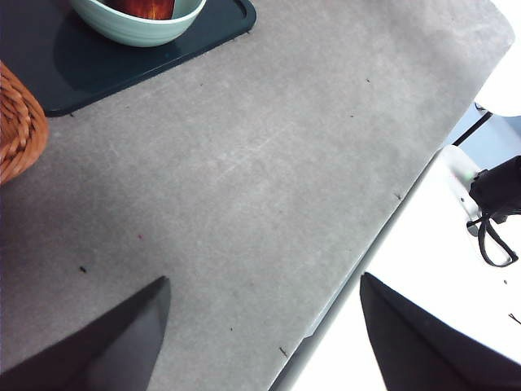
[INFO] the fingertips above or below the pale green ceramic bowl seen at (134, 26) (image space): below
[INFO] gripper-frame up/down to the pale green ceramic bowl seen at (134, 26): up 9cm
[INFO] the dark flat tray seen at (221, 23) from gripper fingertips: 35cm
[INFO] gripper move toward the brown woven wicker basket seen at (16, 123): left 14cm, up 4cm, forward 11cm
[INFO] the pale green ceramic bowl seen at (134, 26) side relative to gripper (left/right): left
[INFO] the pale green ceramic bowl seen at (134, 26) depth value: 29cm
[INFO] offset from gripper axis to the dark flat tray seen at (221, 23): left 5cm, up 10cm
